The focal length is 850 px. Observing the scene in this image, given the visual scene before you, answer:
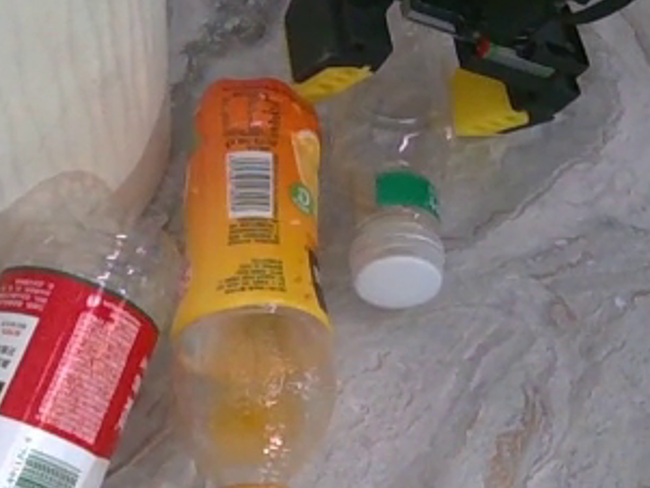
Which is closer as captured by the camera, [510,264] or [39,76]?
[39,76]

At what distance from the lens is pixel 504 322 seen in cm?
38.4

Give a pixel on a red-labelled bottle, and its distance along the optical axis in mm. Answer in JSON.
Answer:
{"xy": [29, 402], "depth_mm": 278}

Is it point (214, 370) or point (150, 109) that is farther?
point (150, 109)

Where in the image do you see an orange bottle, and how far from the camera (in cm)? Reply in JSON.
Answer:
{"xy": [245, 283], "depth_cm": 31.9}

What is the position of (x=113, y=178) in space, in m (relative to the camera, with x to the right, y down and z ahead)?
(-0.090, -0.028, 0.368)

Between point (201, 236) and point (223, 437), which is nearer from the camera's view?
point (223, 437)

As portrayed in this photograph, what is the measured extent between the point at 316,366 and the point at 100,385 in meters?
0.077

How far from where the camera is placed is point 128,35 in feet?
1.086

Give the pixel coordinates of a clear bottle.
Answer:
(407, 208)

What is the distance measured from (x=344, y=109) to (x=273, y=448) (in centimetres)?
21.3

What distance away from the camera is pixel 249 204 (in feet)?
1.123

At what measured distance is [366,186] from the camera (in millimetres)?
408

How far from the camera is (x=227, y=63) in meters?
0.482

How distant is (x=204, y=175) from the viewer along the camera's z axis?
356 millimetres

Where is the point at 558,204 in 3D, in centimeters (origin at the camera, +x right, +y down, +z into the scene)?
(11.9, -2.0, 42.8)

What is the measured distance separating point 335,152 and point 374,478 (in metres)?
0.172

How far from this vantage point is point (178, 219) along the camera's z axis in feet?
1.354

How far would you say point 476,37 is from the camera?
1.147 feet

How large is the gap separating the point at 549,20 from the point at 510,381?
0.507ft
